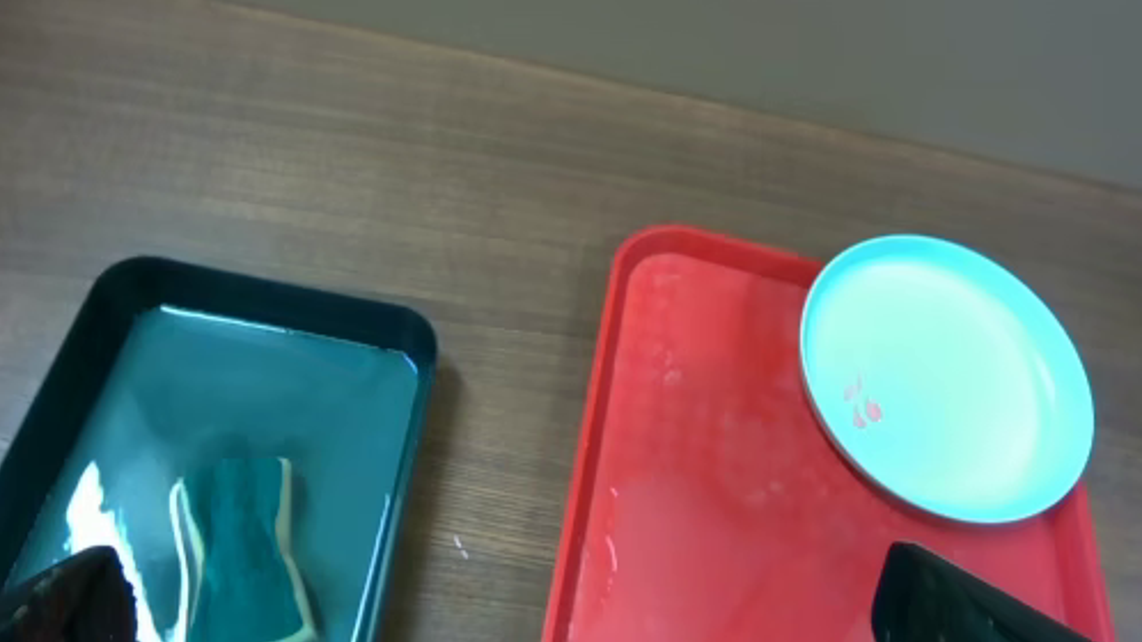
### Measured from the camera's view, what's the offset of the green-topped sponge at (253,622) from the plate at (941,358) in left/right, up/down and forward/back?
Left by 39.3 centimeters; down by 11.0 centimeters; back by 15.0 centimeters

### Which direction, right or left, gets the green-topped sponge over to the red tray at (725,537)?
Right

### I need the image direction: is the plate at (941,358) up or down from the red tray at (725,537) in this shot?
Up

